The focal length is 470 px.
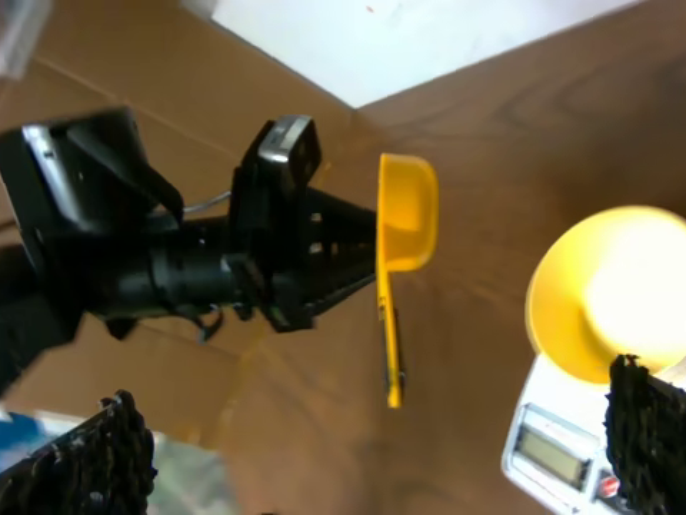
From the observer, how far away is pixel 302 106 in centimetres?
101.0

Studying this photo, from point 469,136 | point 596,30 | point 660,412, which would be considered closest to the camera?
point 660,412

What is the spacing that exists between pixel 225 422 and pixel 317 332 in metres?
0.368

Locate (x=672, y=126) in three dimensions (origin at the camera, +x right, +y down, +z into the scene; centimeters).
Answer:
(28.0, -11.1, 38.0)

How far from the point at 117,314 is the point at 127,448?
0.210m

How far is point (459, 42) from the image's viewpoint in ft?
2.171

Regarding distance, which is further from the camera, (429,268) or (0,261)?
(429,268)

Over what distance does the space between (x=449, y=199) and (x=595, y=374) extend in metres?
0.356

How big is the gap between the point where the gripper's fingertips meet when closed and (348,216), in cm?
18.6

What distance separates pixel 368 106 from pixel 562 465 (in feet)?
2.706

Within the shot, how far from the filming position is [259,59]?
3.150ft

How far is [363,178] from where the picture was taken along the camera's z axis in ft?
2.861

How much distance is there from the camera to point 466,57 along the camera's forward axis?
689mm

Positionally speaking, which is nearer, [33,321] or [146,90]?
[33,321]

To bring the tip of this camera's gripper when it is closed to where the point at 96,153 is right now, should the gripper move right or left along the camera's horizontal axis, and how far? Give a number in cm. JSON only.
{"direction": "left", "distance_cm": 13.0}

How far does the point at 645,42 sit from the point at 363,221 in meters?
0.379

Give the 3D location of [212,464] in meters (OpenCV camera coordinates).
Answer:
(-0.283, 0.449, 1.017)

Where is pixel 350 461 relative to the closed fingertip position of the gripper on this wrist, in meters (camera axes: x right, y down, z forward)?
(0.007, 0.221, 0.486)

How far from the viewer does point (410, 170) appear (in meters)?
0.226

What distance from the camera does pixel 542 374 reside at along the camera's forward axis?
37.2 cm

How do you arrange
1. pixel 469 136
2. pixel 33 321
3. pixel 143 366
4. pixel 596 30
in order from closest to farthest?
1. pixel 33 321
2. pixel 596 30
3. pixel 469 136
4. pixel 143 366

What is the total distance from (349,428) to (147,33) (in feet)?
2.592

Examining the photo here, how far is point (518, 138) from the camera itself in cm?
54.3

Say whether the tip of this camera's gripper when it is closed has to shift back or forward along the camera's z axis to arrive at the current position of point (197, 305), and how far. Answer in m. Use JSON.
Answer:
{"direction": "forward", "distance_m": 0.178}

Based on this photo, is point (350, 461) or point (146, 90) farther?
point (146, 90)

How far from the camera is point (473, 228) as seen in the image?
0.551 metres

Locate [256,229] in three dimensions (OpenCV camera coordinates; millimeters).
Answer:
(-44, -14, 240)
